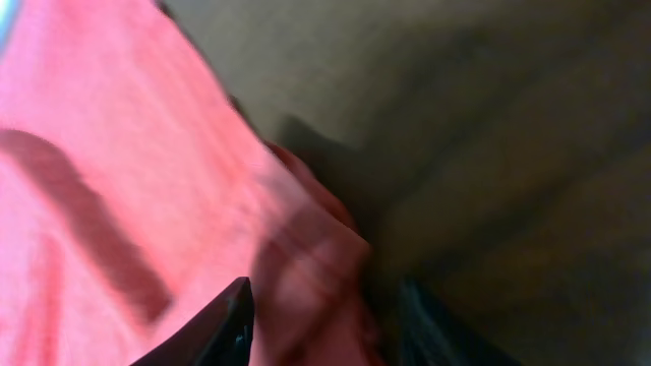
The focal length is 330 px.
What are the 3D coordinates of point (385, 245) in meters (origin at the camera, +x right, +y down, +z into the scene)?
(0.019, 0.020, 0.102)

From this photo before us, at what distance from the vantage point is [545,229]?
0.080 meters

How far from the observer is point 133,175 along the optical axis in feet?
0.583

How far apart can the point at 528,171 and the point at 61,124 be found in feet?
0.908

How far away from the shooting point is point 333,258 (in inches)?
3.59

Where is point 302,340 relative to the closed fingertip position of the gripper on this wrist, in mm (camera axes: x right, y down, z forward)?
(-6, 11, 1)

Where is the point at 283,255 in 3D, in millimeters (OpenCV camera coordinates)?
(-11, 21, 96)

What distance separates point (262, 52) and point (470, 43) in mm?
76

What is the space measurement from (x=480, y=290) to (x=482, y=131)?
0.042 meters

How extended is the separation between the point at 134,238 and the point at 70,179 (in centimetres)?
7.3

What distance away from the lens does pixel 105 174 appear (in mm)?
195

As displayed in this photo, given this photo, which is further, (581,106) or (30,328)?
(30,328)

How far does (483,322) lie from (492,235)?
0.024 m

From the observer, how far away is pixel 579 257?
76mm

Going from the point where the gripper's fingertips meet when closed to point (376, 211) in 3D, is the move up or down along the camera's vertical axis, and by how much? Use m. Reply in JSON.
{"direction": "up", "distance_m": 0.025}

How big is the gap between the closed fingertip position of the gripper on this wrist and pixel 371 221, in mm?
29

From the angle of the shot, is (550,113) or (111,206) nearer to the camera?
(550,113)

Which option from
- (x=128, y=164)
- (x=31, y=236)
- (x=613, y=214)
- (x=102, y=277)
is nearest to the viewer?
(x=613, y=214)

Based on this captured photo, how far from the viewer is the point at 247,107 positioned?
0.133 metres

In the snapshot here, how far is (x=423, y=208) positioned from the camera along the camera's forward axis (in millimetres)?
96

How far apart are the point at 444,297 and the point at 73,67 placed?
25.6 cm

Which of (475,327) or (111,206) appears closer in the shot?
(475,327)

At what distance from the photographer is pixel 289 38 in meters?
0.122

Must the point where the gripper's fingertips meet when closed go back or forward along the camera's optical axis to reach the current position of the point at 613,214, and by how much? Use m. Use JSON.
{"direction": "back", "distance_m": 0.022}

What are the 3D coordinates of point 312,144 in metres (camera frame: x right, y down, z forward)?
(-0.003, -0.013, 0.116)

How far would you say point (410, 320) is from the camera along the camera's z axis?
0.267 ft

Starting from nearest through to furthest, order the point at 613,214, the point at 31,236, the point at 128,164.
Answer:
the point at 613,214, the point at 128,164, the point at 31,236
